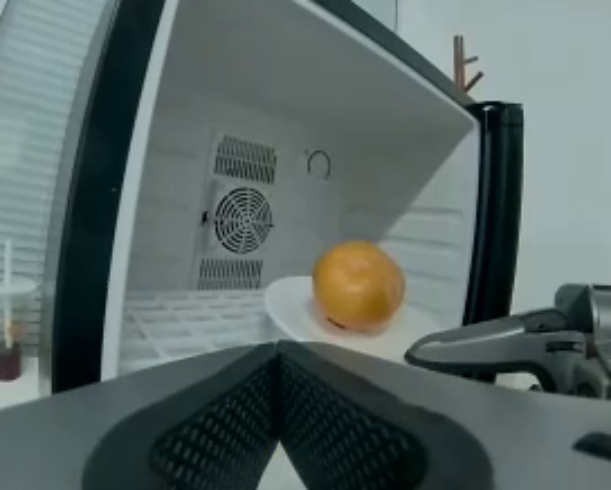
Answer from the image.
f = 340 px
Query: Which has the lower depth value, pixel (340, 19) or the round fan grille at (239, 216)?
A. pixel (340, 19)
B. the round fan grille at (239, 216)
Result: A
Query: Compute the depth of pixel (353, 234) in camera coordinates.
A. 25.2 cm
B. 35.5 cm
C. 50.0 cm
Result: C
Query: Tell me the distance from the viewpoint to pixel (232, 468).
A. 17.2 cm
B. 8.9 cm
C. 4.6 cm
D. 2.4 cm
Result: B
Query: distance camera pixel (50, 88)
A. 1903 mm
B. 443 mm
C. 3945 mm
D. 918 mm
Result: B
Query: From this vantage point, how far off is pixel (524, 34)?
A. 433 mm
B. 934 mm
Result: B
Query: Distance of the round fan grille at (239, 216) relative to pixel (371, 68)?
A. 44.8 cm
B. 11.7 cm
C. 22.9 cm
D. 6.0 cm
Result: C
